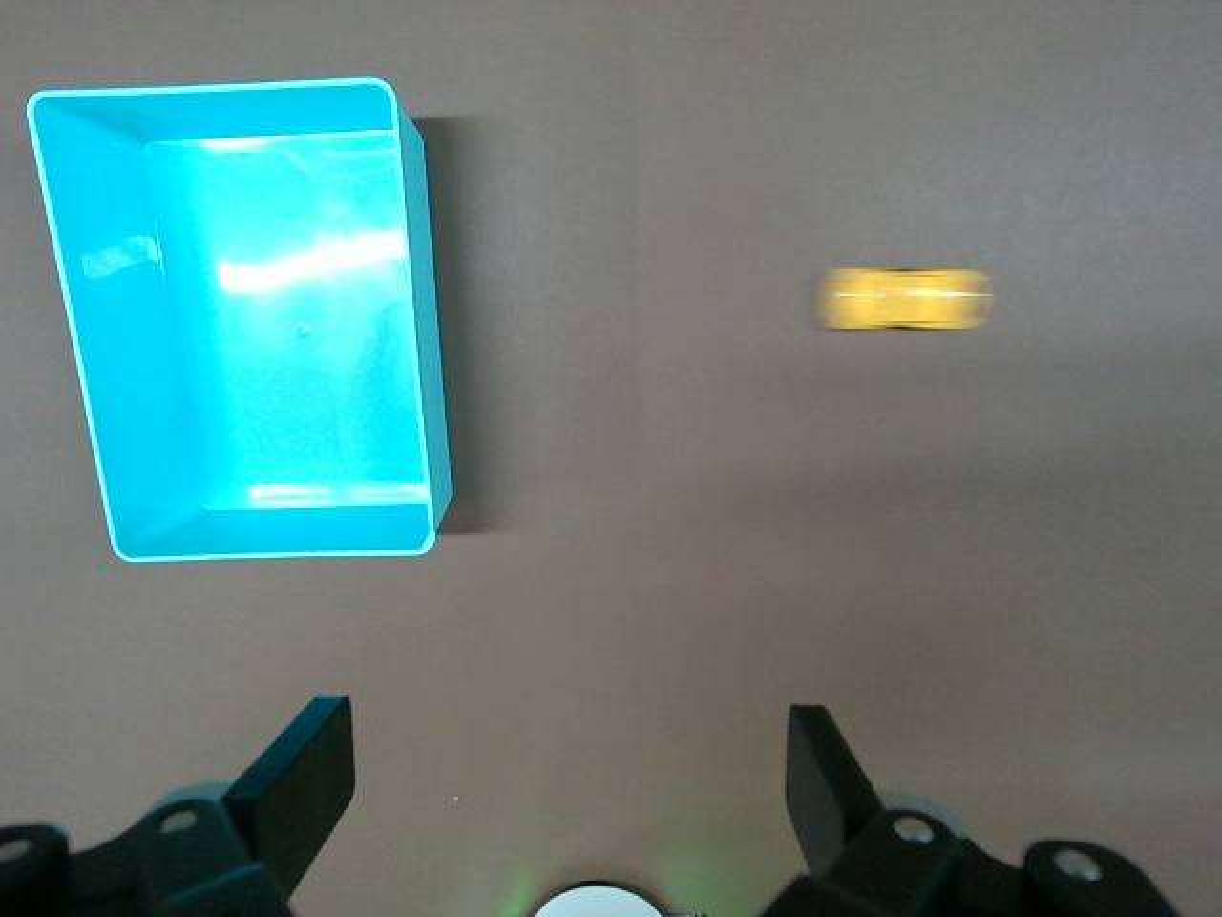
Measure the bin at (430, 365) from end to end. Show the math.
Physical size ≈ 32.3 cm
Edge pixels: (222, 84), (261, 558)
Size in pixels = sqrt((261 - 222)^2 + (558 - 84)^2) = 476 px
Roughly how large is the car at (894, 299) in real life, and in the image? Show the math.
Physical size ≈ 14.0 cm
Edge pixels: (820, 299), (993, 299)
Size in pixels = 993 - 820 = 173 px
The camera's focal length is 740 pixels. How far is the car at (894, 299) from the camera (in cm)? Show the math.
Depth = focal length * physical size / size in pixels = 740 * 14.0 / 173 = 59.9 cm
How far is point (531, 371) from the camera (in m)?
0.608
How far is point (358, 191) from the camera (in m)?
0.577
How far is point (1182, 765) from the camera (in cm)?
68.5
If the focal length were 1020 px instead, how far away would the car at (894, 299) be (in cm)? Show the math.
Depth = focal length * physical size / size in pixels = 1020 * 14.0 / 173 = 82.5 cm
